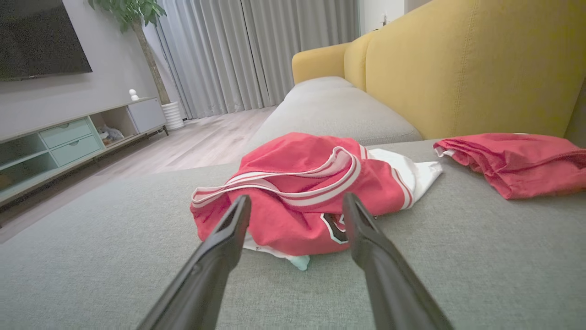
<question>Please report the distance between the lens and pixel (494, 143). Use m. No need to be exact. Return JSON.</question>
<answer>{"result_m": 0.27}</answer>
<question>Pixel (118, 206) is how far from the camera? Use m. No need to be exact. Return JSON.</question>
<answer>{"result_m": 0.40}</answer>
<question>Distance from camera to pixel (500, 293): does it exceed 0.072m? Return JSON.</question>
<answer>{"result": true}</answer>
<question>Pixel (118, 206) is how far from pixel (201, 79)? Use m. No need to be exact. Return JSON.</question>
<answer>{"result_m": 3.89}</answer>
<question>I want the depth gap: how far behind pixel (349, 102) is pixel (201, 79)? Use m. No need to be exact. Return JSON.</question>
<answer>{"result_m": 2.67}</answer>
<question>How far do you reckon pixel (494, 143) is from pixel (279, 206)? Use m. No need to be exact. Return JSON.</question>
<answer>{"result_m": 0.28}</answer>
